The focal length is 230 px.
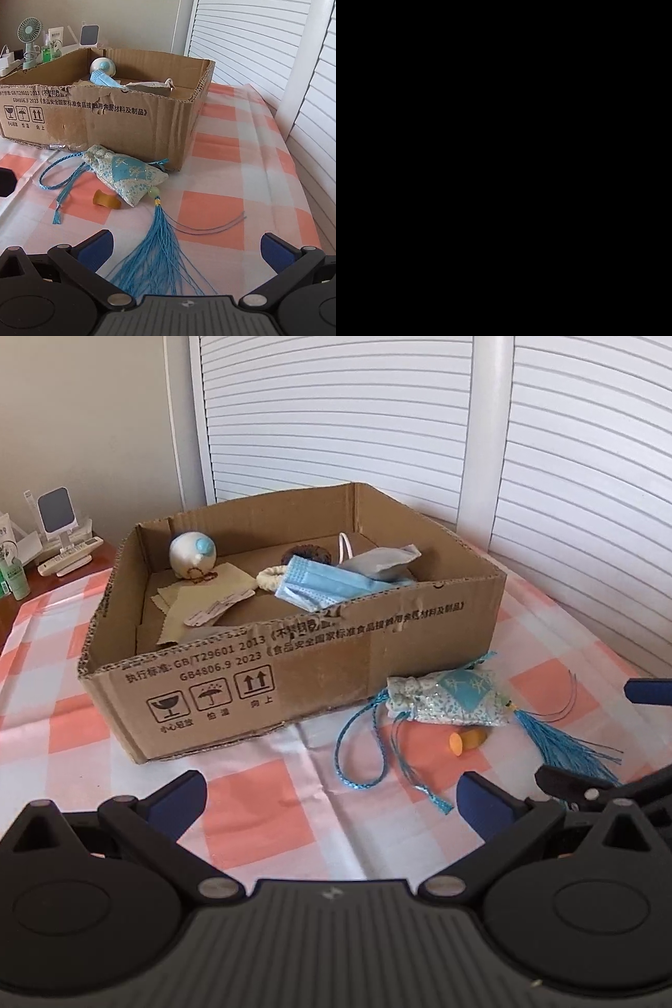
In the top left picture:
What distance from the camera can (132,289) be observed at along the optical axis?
13.2 centimetres

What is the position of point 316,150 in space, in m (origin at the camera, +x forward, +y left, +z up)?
(0.303, -0.231, 0.030)

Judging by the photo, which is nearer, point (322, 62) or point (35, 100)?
point (35, 100)

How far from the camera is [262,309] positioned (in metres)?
0.048

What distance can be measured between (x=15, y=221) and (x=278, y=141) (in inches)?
13.13

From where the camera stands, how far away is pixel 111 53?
39.9 centimetres

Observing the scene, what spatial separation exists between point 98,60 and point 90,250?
0.359 m

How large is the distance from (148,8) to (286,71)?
0.761m

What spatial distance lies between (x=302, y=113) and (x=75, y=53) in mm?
416

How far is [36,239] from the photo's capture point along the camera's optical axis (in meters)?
0.153

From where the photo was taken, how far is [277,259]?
99mm

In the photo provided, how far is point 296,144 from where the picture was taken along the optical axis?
0.349m

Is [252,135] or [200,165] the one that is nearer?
[200,165]

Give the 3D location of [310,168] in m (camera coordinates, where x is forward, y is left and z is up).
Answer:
(0.319, -0.229, 0.002)

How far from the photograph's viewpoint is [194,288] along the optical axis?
13.5 cm

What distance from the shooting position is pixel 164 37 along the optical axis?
948mm

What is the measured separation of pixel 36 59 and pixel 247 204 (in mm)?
925

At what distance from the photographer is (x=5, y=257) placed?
6.5 centimetres

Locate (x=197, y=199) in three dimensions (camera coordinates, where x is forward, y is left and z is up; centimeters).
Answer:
(20.1, -2.6, -2.8)

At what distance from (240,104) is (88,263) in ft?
1.238

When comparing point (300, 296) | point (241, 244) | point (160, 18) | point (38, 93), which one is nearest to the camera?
point (300, 296)

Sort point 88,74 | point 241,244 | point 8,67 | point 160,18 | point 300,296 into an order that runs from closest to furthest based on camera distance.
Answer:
point 300,296
point 241,244
point 88,74
point 8,67
point 160,18

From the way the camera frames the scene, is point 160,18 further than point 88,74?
Yes
